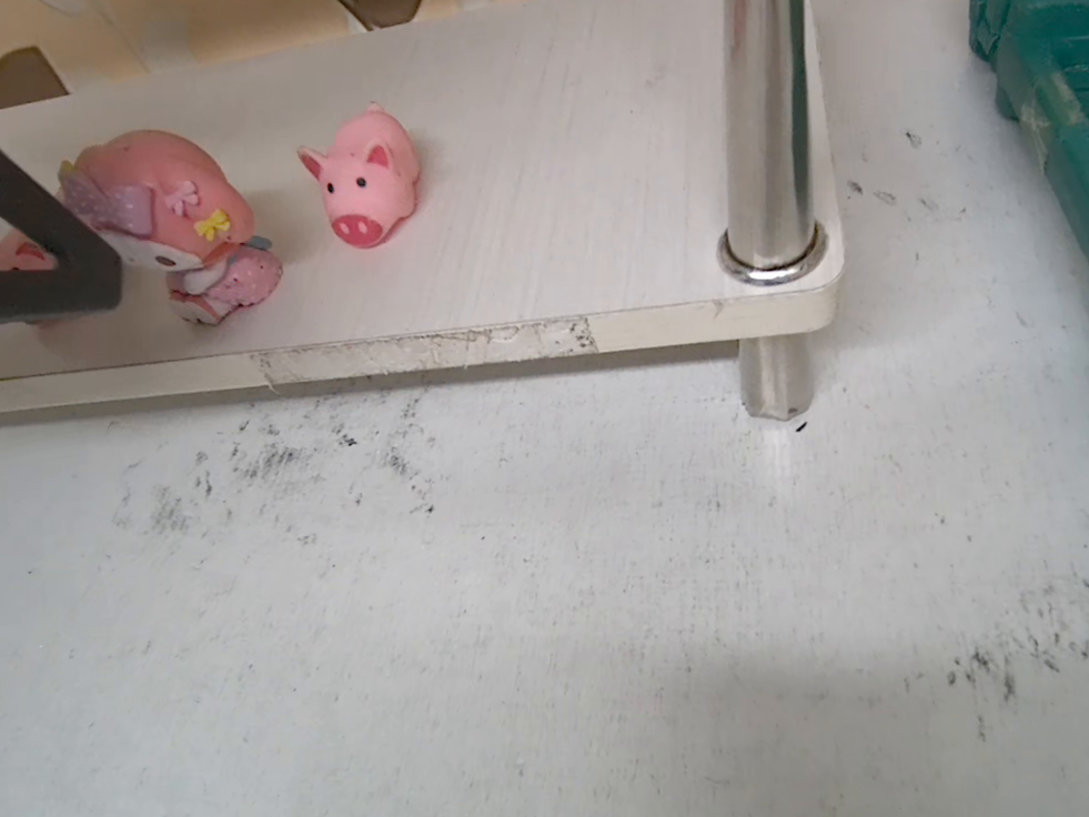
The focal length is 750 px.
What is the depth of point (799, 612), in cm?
23.4
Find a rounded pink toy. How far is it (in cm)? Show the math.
Pixel: (372, 165)
Endpoints: (324, 205), (414, 149)
Apparent size = sqrt((414 - 324)**2 + (205 - 149)**2) = 106 px
Real size ~ 3.7 cm
Depth = focal length * real size / apparent size = 750 * 3.7 / 106 = 26.2 cm
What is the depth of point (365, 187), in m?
0.262
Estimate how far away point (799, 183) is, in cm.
19.8
